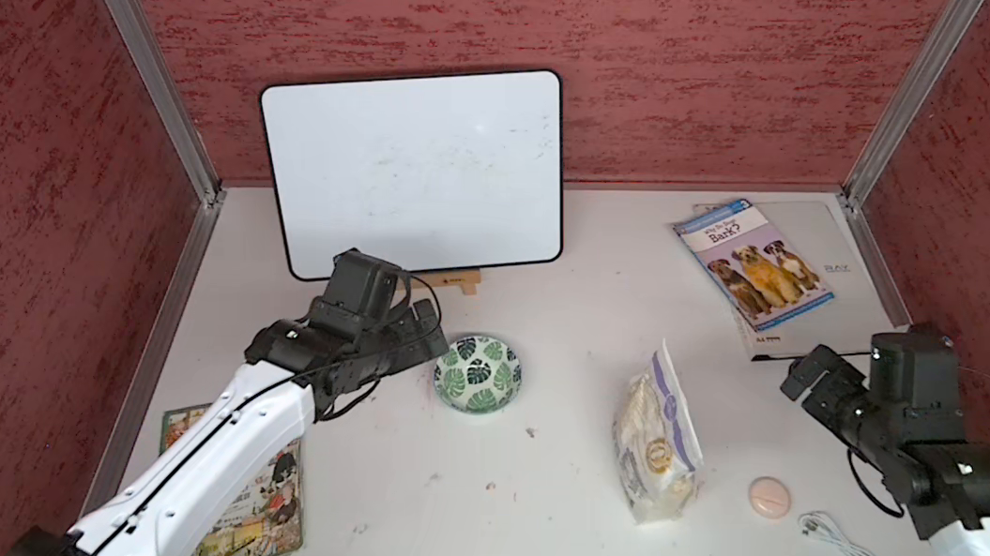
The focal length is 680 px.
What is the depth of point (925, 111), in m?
1.085
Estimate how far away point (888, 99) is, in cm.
112.5
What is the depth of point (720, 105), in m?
1.134
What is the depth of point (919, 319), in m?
1.105
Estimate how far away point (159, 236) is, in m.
1.121
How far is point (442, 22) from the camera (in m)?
1.017
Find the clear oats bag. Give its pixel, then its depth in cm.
(660, 455), 76.7 cm
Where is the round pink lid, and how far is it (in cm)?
(769, 496), 87.1 cm
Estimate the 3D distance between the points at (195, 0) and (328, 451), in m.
0.674
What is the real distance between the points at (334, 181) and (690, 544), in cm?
68.1
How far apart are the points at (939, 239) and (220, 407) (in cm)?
104.3
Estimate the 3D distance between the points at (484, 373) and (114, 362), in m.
0.540
